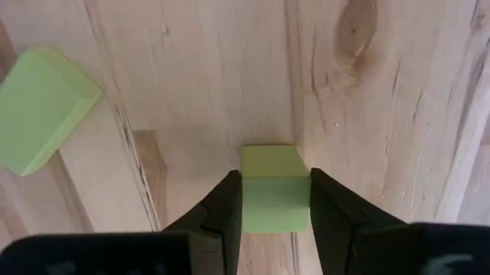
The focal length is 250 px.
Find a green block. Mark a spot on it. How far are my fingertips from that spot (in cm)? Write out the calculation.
Where the fingertips would meet: at (274, 180), depth ≈ 10.9 cm
Green block: at (276, 179), depth ≈ 9.9 cm
Forward = object depth − fingertip depth = 9.9 − 10.9 = -1.0 cm
Right of the fingertips ≈ 0.0 cm
Down from the fingertips ≈ -0.2 cm
Straight-line distance = √(forward² + right² + down²) = √((-1.0)² + 0.0² + (-0.2)²) = 1.0 cm
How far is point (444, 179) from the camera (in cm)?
13.5
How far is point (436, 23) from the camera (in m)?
0.10
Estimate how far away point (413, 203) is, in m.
0.14
